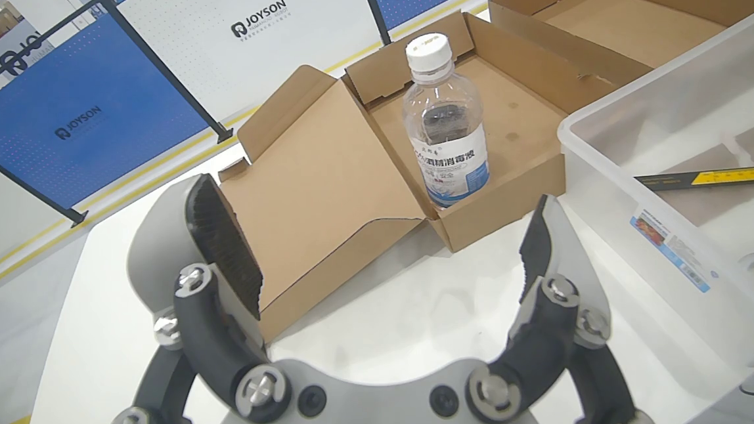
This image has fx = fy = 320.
Give me the range from the camera to the bottle at x=444, y=106.
Options: 122 mm | 64 mm | 233 mm
=> 233 mm
Give me the range from the camera to the white cap at x=429, y=53.
Options: 344 mm | 210 mm | 564 mm | 923 mm
=> 210 mm
Is the white cap at x=429, y=53 small enough across to fit a 60 mm opening?
Options: Yes | No
=> Yes
How long would a straight line from the bottle at x=444, y=106 to the white cap at x=429, y=53 be?
Options: 41 mm | 24 mm
=> 41 mm
